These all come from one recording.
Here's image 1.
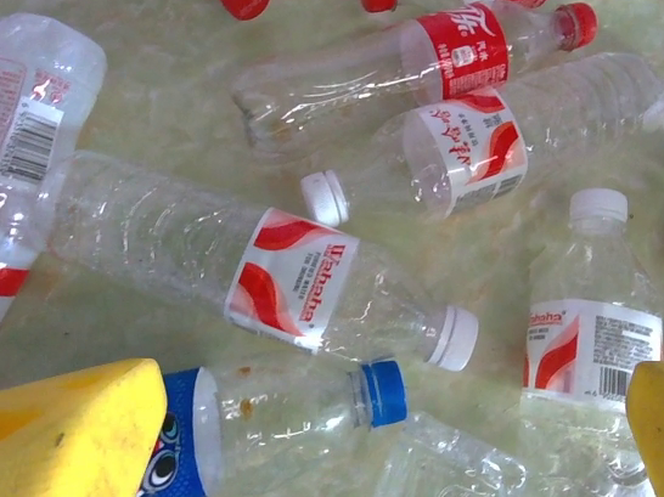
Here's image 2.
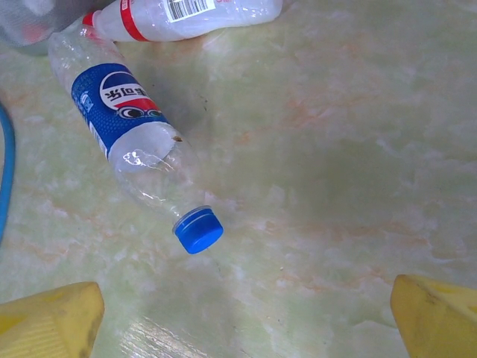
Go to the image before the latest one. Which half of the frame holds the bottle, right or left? Right.
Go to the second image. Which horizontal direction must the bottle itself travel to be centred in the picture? Right.
